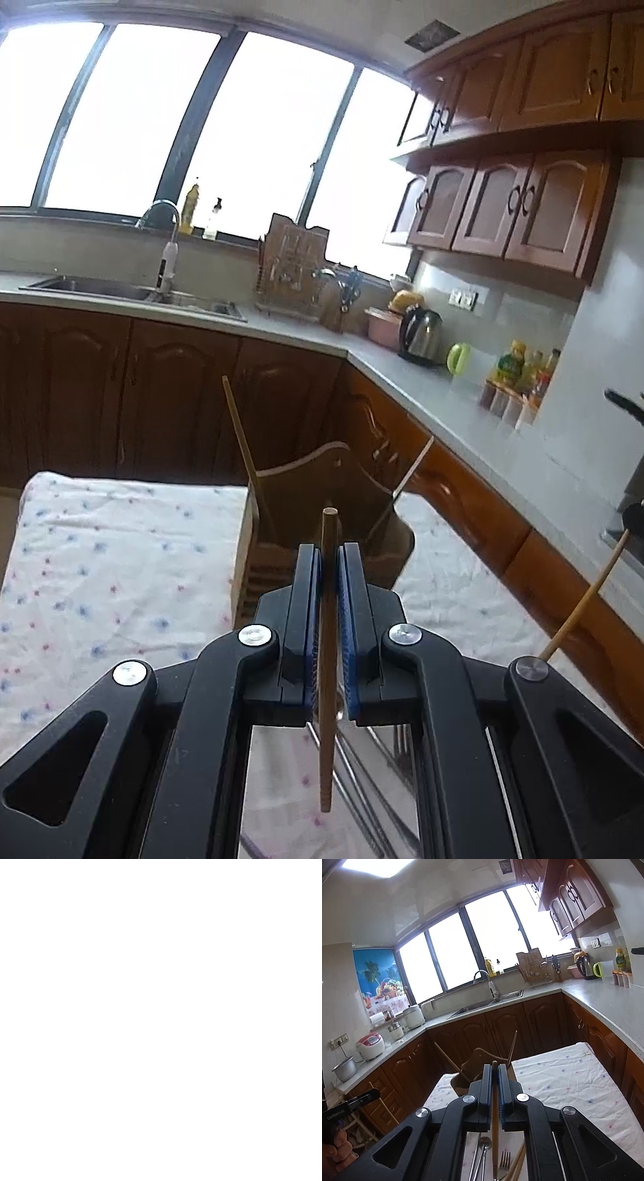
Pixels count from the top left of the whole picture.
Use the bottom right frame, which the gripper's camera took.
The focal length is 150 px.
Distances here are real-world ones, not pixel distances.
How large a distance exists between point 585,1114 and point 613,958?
131.3 centimetres

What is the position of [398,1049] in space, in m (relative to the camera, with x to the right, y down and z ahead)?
(-0.769, 0.251, 1.207)

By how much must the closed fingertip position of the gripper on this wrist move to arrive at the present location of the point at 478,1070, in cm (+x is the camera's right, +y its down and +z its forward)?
(-2.1, 8.4, 25.2)

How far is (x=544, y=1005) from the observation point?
1214 millimetres

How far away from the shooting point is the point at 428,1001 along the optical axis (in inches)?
88.16

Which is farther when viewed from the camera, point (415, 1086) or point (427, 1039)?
point (427, 1039)

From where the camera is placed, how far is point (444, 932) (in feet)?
6.411

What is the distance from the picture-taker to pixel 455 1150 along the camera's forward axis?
4.1cm

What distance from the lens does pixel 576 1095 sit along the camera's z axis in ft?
0.994

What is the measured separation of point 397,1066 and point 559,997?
1512mm

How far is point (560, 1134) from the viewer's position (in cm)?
5.1

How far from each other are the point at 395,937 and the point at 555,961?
7.641ft

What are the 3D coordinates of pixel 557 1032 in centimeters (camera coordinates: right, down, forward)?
(66.4, 10.5, 125.8)

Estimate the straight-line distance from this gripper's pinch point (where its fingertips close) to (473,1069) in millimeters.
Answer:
273

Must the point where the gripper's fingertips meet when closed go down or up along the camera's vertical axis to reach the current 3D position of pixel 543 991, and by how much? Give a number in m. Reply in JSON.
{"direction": "up", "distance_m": 0.298}

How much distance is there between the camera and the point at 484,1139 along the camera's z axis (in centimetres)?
27.5

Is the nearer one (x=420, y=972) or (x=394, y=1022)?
(x=394, y=1022)

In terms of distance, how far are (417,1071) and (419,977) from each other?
1.556 metres

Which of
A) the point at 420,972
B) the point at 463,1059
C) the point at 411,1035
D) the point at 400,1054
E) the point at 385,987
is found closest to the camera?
the point at 400,1054

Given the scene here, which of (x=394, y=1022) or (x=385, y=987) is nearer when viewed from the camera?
(x=394, y=1022)

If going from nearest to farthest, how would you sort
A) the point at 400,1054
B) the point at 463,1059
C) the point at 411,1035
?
the point at 400,1054 → the point at 411,1035 → the point at 463,1059

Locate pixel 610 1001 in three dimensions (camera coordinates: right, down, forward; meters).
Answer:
(0.577, -0.098, 0.510)

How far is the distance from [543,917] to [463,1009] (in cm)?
160.6

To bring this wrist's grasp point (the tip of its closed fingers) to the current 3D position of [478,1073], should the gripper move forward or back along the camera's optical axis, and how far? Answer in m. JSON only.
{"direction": "forward", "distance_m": 0.255}

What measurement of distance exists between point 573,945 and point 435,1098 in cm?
211.8

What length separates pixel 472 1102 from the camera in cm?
7.1

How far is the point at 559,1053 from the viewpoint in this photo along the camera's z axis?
50.5 centimetres
